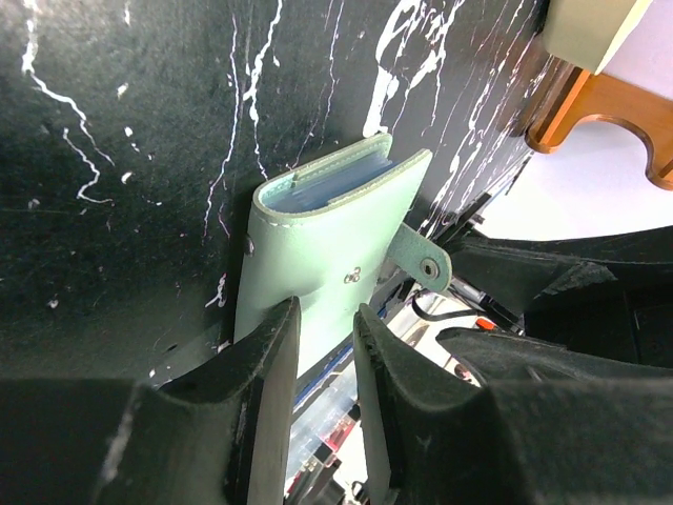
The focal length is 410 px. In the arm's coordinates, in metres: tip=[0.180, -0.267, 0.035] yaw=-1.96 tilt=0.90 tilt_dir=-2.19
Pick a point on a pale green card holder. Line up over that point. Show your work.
Pale green card holder: pixel (321, 255)
Where the gripper would land: (314, 300)
Gap right in the picture ≈ 0.004 m
Gap up in the picture ≈ 0.027 m
Picture right, in the arm's axes = (cos(yaw), sin(yaw)) = (cos(-1.96), sin(-1.96)) = (-0.379, -0.925)
Picture up, in the arm's axes = (-sin(yaw), cos(yaw)) = (0.925, -0.379)
Move = gap right * picture right + gap up * picture up = 0.004 * (-0.379, -0.925) + 0.027 * (0.925, -0.379) = (0.023, -0.014) m
New position = tip + move = (0.180, -0.267) + (0.023, -0.014) = (0.203, -0.281) m
Length of the move = sqrt(0.023^2 + (-0.014)^2) = 0.027 m
Lined up before moving (within 0.02 m)? 0.027 >= 0.02, so no
